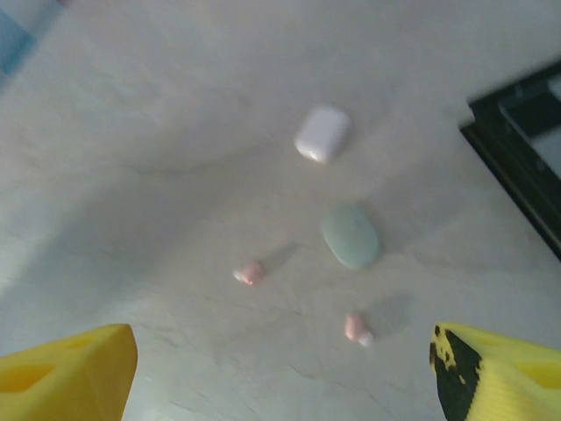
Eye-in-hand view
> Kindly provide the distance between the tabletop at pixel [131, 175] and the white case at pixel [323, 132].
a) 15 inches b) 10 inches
b
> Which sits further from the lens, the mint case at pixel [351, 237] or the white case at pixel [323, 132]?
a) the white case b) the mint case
a
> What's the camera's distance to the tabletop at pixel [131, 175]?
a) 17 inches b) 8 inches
a
